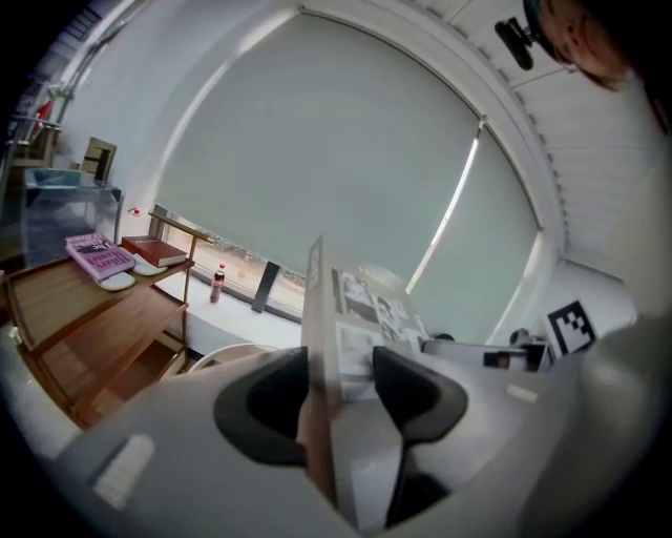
more distant of the spot at (476, 186) / the spot at (309, 211): the spot at (476, 186)
more distant of the spot at (276, 251) / the spot at (431, 248): the spot at (431, 248)
more distant of the spot at (418, 286) / the spot at (207, 184): the spot at (418, 286)
the spot at (424, 209) depth estimate: 88 centimeters
